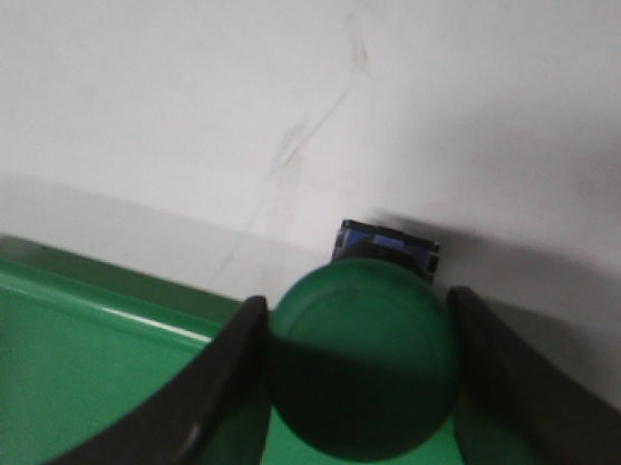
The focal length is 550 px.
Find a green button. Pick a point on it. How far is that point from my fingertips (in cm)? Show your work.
Where the fingertips would meet: at (367, 335), depth ≈ 11.7 cm
Green button: at (362, 375), depth ≈ 10.1 cm
Forward = object depth - fingertip depth = 10.1 - 11.7 = -1.6 cm
Right of the fingertips ≈ -0.1 cm
Down from the fingertips ≈ 0.3 cm
Straight-line distance = √(forward² + right² + down²) = √((-1.6)² + (-0.1)² + 0.3²) = 1.6 cm
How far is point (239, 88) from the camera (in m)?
0.200
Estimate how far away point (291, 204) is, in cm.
19.7
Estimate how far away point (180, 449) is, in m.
0.064
